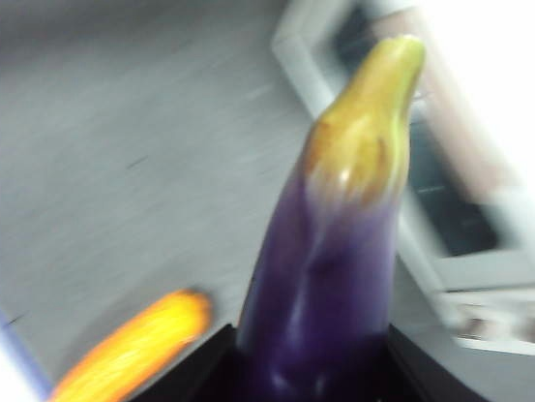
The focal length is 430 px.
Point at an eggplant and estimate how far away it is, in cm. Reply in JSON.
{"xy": [311, 333], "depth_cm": 8.6}
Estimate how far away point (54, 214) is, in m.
0.367
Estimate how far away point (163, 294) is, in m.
0.382
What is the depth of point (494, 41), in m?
0.257
